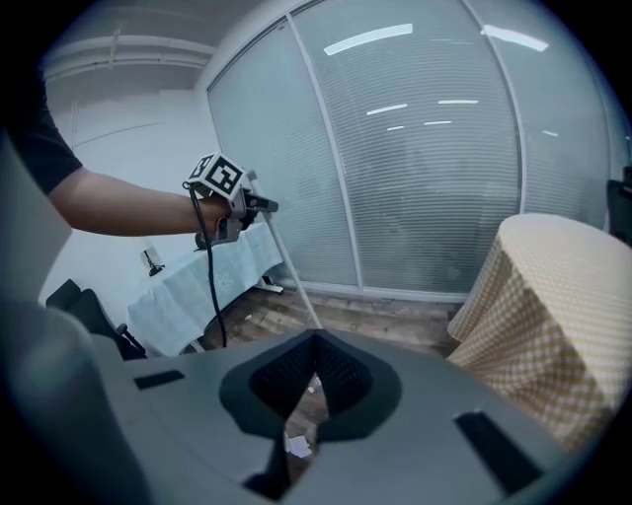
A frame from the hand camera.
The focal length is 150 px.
Question: The point at (218, 205) — depth? Use centimeters. Reply in plain English.
Answer: 22.9 cm, roughly.

Question: The point at (222, 189) — depth? Use centimeters. Reply in plain English.
Answer: 21.7 cm, roughly.

Question: The point at (258, 323) — depth? Use centimeters. Reply in plain English.
Answer: 123.1 cm, roughly.

Question: The point at (215, 210) — depth? Use centimeters. Reply in plain English.
Answer: 22.8 cm, roughly.

Question: The point at (401, 163) — depth? Use centimeters. Reply in plain English.
Answer: 66.9 cm, roughly.

Question: The point at (434, 176) — depth? Use centimeters. Reply in plain English.
Answer: 61.8 cm, roughly.

Question: Camera-to-point at (293, 200) range? Use centimeters. Reply in plain English.
Answer: The depth is 110.1 cm.

Question: How distant is the point at (215, 210) from the point at (293, 200)? Use centimeters. Reply in plain English.
Answer: Roughly 93.8 cm in a straight line.

